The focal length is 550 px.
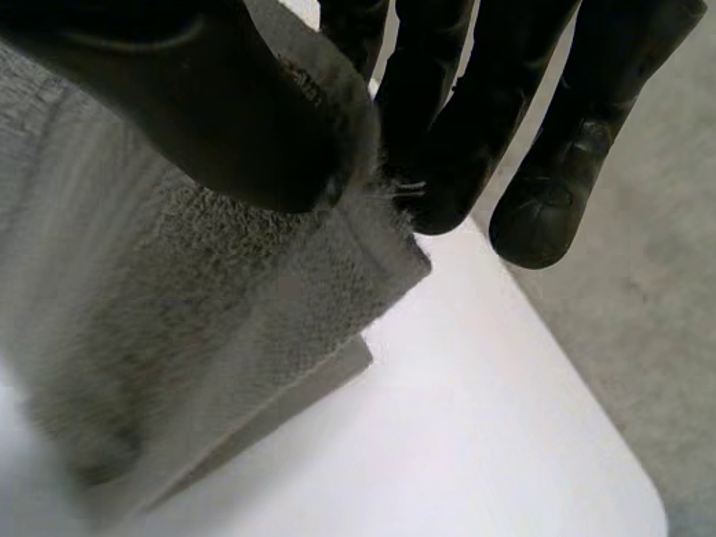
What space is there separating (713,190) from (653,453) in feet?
0.994

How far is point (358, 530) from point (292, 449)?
58mm

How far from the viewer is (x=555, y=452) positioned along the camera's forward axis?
49.8 centimetres

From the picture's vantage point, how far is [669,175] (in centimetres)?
55.5

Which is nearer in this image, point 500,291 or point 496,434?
point 496,434

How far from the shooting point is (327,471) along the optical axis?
0.309m

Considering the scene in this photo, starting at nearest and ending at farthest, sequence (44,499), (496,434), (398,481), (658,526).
(44,499), (398,481), (496,434), (658,526)

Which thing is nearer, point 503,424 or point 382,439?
point 382,439

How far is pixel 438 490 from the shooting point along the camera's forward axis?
0.357m

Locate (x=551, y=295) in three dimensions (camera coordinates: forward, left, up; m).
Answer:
(0.646, -0.231, -0.032)

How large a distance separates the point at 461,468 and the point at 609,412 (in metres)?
0.334

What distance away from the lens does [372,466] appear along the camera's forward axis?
0.332m

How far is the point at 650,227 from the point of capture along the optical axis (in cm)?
57.4

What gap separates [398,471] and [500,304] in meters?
0.300

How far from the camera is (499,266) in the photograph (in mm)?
652

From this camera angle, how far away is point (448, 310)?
515mm

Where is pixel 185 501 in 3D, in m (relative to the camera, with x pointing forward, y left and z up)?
(0.249, 0.080, -0.108)

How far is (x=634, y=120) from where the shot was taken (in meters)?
0.562

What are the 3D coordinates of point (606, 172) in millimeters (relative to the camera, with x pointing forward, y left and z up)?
(587, -270, 104)

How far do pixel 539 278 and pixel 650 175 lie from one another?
166 millimetres

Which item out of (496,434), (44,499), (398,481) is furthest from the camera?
(496,434)

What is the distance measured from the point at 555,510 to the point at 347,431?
220 millimetres

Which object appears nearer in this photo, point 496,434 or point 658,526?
point 496,434
